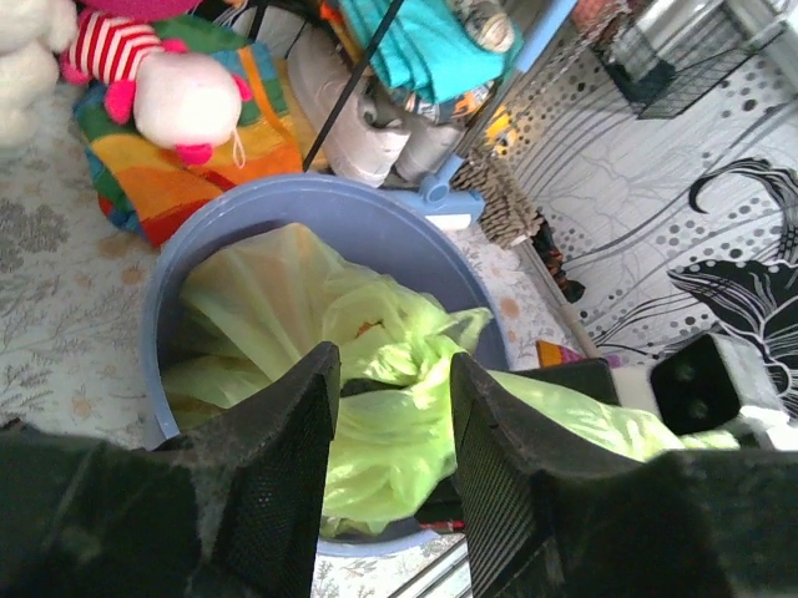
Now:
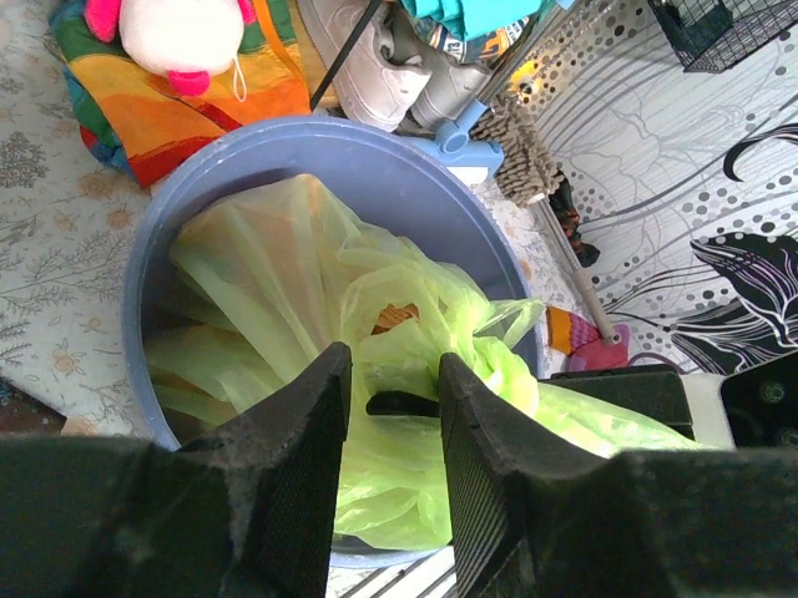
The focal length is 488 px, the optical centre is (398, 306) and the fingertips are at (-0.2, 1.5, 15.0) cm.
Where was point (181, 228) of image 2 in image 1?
[188, 273]
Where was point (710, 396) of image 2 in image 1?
[639, 382]
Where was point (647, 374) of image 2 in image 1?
[587, 364]
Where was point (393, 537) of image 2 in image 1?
[372, 512]
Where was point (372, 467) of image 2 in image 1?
[350, 449]
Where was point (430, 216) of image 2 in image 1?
[409, 256]
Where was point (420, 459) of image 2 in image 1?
[388, 432]
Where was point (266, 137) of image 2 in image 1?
[259, 193]
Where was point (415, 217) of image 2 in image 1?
[396, 257]
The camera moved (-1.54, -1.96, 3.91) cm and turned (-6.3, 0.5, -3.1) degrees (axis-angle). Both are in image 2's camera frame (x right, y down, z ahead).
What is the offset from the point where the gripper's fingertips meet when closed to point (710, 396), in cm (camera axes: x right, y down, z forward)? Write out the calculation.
Same point in image 1: (639, 382)
Lens distortion: small
Corrected for the turn = (639, 382) rotated by (6.3, -0.5, 3.1) degrees = (628, 340)
Shift in x = 628 − 710 = -82 px
Pixels from centre = 628 − 398 = 230 px
Depth = (focal length × move right − pixels from centre × move ahead) ÷ shift = (488 × (-1.54) − 230 × 3.91) ÷ (-82) = (-751.52 − 899.3) ÷ (-82) = -1650.82 ÷ (-82) = 20.1 cm
Right of the camera ≈ 13.0 cm
Down from the camera ≈ 3.8 cm
From the fingertips = (right, down, depth) − fingertips = (13.0, 3.8, 20.1) − (-0.2, 1.5, 15.0) = (13.2, 2.3, 5.1) cm
Is that point where the fingertips would close? no
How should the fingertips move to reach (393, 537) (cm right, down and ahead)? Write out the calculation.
Same point in image 1: (372, 512)
Lens distortion: small
Corrected for the turn = (372, 512) rotated by (6.3, -0.5, 3.1) degrees = (360, 450)
Shift in y = 450 − 537 = -87 px
Pixels from centre = 450 − 306 = 144 px
Depth = (focal length × move down − pixels from centre × move ahead) ÷ shift = (488 × (-1.96) − 144 × 3.91) ÷ (-87) = (-956.48 − 563.04) ÷ (-87) = -1519.52 ÷ (-87) = 17.5 cm
Right of the camera = (x − centre x) × depth ÷ focal length = (393 − 398) × 17.5 ÷ 488 = -0.2 cm
Down from the camera = (y − centre y) × depth ÷ focal length = (537 − 306) × 17.5 ÷ 488 = 8.3 cm
From the fingertips = (right, down, depth) − fingertips = (-0.2, 8.3, 17.5) − (-0.2, 1.5, 15.0) = (0.0, 6.8, 2.5) cm
Is that point where the fingertips would close? no
